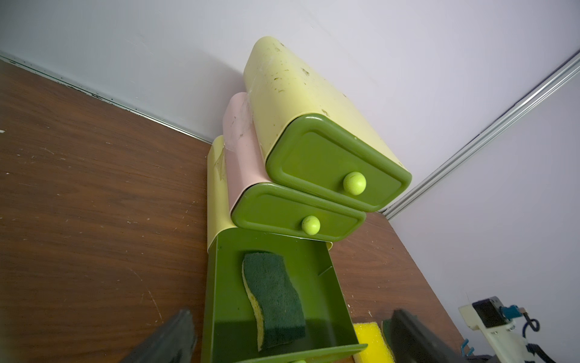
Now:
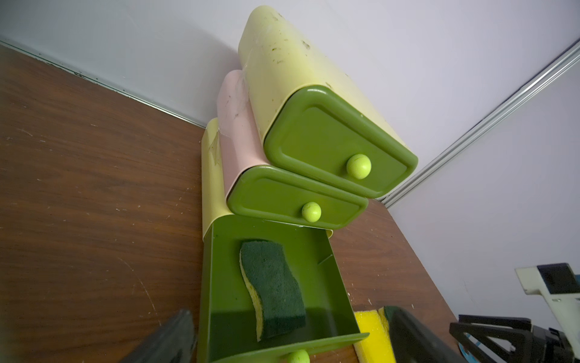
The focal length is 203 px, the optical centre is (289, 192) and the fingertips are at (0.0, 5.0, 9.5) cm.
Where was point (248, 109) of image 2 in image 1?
[252, 130]
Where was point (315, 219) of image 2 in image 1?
[315, 232]
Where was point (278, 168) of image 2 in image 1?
[279, 185]
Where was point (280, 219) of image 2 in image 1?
[281, 232]
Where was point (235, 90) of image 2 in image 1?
[240, 111]
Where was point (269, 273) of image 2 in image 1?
[270, 284]
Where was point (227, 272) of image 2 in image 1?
[229, 282]
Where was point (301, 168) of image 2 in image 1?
[301, 185]
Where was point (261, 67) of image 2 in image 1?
[264, 94]
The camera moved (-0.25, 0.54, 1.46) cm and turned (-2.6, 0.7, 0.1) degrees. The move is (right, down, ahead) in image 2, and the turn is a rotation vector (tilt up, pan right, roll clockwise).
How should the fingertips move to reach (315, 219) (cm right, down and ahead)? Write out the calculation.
Match in image 1: (315, 232)
Lens distortion: small
With the camera's turn undone = (315, 232) rotated by (2.6, -0.7, -0.1) degrees = (312, 222)
Shift in x = 312 - 315 = -3 px, too small to triangulate
Estimated depth ≈ 25.0 cm
Right of the camera ≈ 3.2 cm
Down from the camera ≈ 3.1 cm
From the fingertips = (right, down, depth) - fingertips = (3.2, 3.1, 25.0) - (0.0, 5.0, 9.5) = (3.2, -1.9, 15.5) cm
Would closing now pinch that exact spot? no
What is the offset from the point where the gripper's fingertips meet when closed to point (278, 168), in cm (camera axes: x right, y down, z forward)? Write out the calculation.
Match in image 1: (279, 185)
Lens distortion: small
With the camera's turn undone = (279, 185) rotated by (2.6, -0.7, -0.1) degrees = (276, 176)
Shift in y = 176 - 168 = 8 px, too small to triangulate
Estimated depth ≈ 19.5 cm
Right of the camera = (x - centre x) · depth / focal length = (278 - 289) · 19.5 / 203 = -1.1 cm
Down from the camera = (y - centre y) · depth / focal length = (168 - 192) · 19.5 / 203 = -2.3 cm
From the fingertips = (right, down, depth) - fingertips = (-1.1, -2.3, 19.5) - (0.0, 5.0, 9.5) = (-1.1, -7.3, 10.0) cm
Would closing now pinch that exact spot? no
